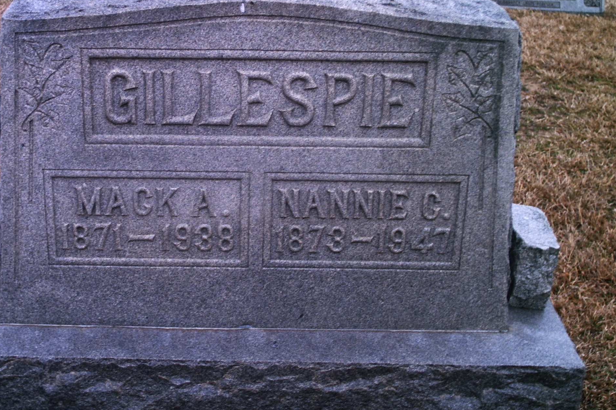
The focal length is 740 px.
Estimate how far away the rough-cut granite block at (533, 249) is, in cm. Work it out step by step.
Endpoints: (536, 207), (532, 308)
Actual size ≈ 33.3 cm
Size in pixels = √((536 − 532)² + (308 − 207)²) = 101 px
Depth = focal length × actual size / size in pixels = 740 × 33.3 / 101 = 244.0 cm
